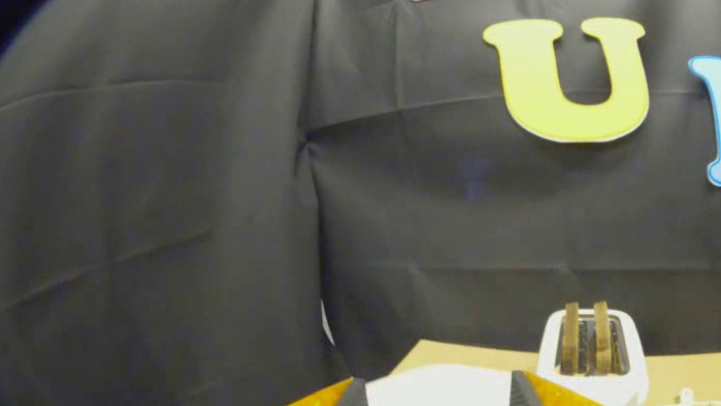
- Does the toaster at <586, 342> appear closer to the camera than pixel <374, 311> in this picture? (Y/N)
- Y.
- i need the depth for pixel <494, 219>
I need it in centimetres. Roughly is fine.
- 63 centimeters from the camera.
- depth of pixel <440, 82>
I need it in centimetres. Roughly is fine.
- It's 67 centimeters away.
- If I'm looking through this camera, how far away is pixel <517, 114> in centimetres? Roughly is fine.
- Looks like 58 centimeters.
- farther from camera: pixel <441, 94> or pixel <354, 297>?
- Pixel <354, 297> is farther.
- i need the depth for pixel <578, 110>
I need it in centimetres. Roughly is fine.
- Maybe 51 centimeters.
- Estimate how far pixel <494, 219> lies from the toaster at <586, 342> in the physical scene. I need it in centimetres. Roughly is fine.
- Around 36 centimeters, point to point.
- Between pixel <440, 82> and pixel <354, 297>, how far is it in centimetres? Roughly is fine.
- approx 66 centimeters
